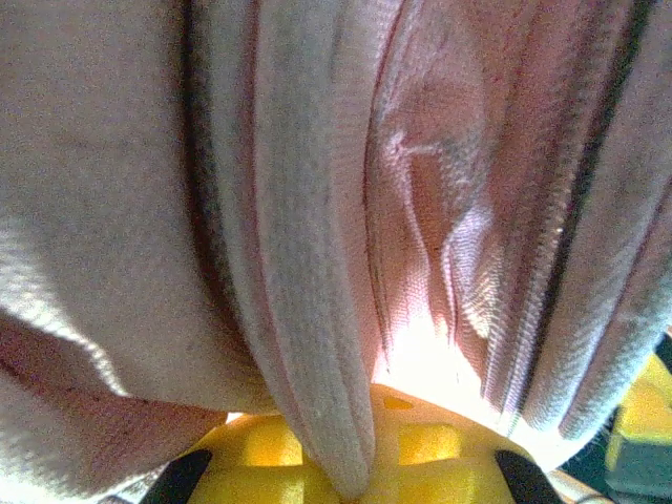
need distance the point at x=368, y=465 to the point at x=141, y=184
a) 5.3cm
b) 8.6cm
c) 3.3cm
Answer: a)
From the camera, how far is the point at x=397, y=444?
a) 6.7cm
b) 3.2cm
Answer: a)
Calculate the distance from the point at x=391, y=485 to the point at x=397, y=444. Report lengths in centimeters.
Answer: 1.0cm
